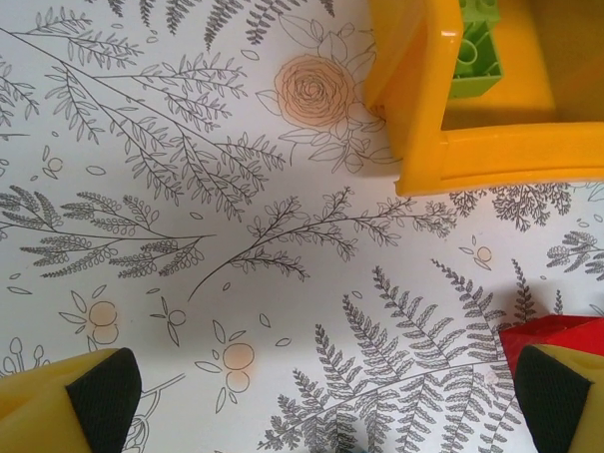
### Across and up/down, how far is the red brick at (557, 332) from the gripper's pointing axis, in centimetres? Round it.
Right: 10 centimetres, down: 4 centimetres

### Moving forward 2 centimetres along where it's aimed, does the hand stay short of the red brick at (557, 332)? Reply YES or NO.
YES

